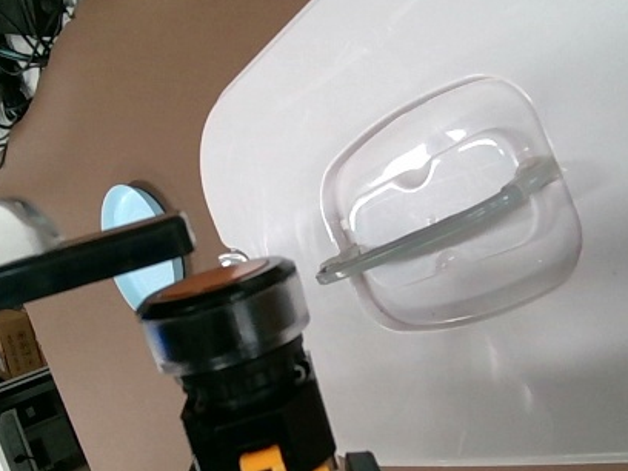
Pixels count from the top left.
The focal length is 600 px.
The estimated depth of point (x=86, y=291) from the camera is 39 inches.
Weighing point (x=283, y=464) against point (x=227, y=108) for camera distance, the nearer is point (x=283, y=464).
Measured from the camera, point (x=270, y=225) is 14 inches away.
